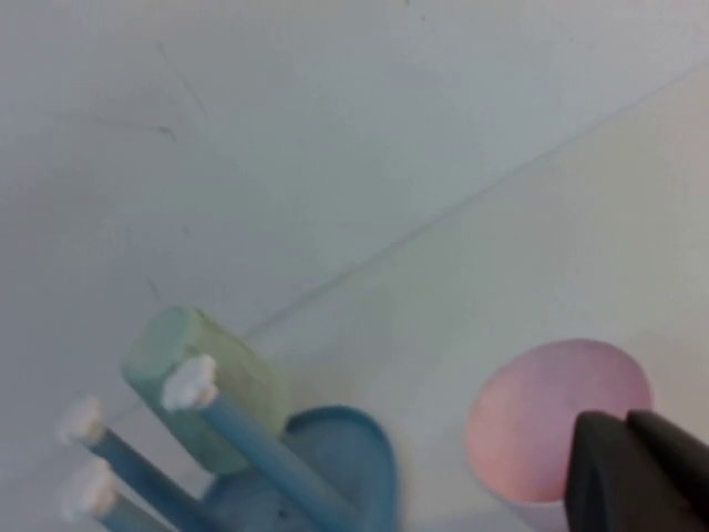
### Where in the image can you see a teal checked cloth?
The camera can't see the teal checked cloth from here.

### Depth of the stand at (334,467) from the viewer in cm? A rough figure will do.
41 cm.

